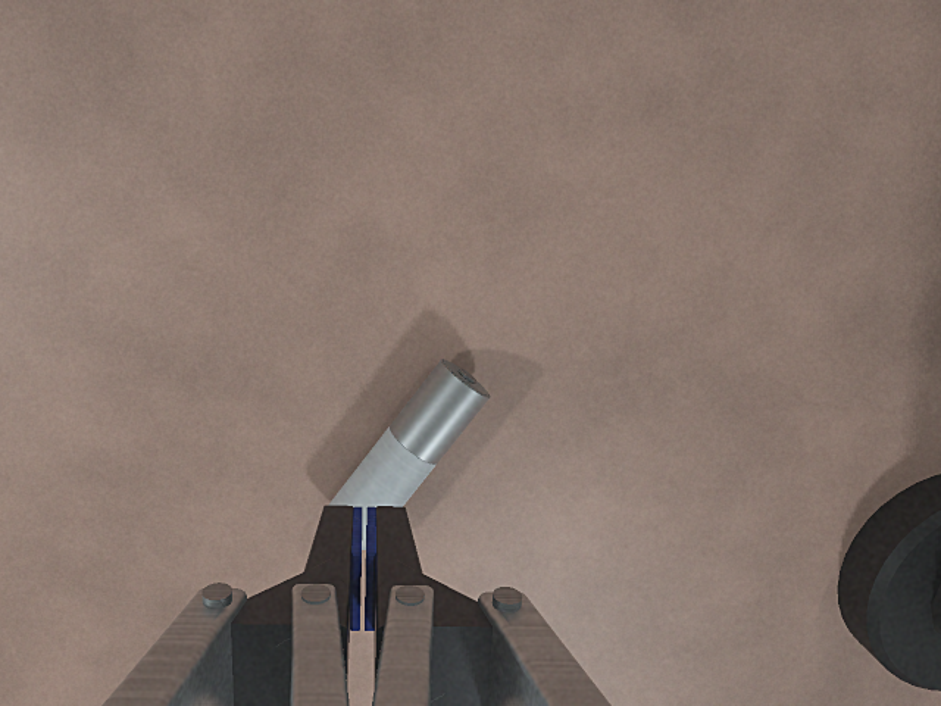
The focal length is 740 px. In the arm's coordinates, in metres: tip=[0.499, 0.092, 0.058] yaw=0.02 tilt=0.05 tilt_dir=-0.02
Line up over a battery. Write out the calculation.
Battery: pixel (415, 440)
Spot straight below the gripper: (351, 366)
Gap right in the image ≈ 0.021 m
Gap up in the image ≈ -0.018 m
Image right, in the arm's axes = (cos(yaw), sin(yaw)) = (cos(0.02), sin(0.02)) = (1.000, 0.020)
Image up, in the arm's axes = (-sin(yaw), cos(yaw)) = (-0.020, 1.000)
Move = gap right × image right + gap up × image up = 0.021 × (1.000, 0.020) + (-0.018) × (-0.020, 1.000) = (0.021, -0.018) m
Goal = tip + move = (0.499, 0.092) + (0.021, -0.018) = (0.520, 0.074) m
Distance to move = √(0.021² + (-0.018)²) = 0.028 m
Lined up already (within 0.02 m)? 0.028 ≥ 0.02, so no
